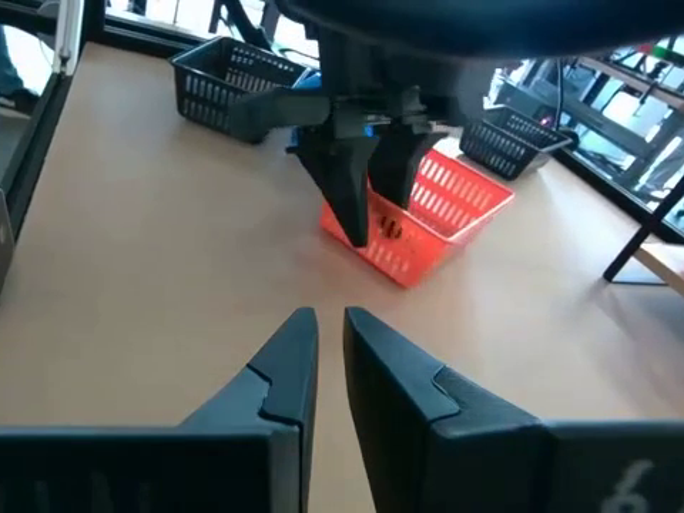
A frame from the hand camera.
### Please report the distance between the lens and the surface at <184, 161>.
14.8 inches.

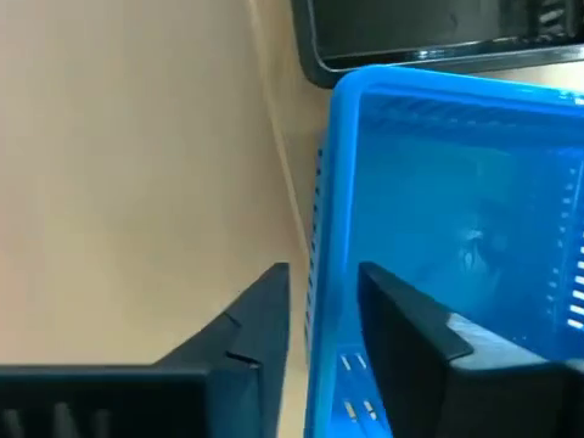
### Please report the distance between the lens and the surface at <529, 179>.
7.4 inches.

